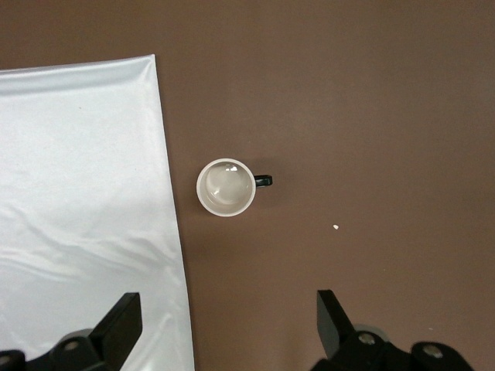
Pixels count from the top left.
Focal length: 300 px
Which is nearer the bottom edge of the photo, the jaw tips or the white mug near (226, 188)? the jaw tips
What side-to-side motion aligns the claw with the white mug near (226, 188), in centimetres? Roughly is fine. left by 3 centimetres
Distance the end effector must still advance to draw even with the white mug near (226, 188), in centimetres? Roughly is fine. about 41 centimetres
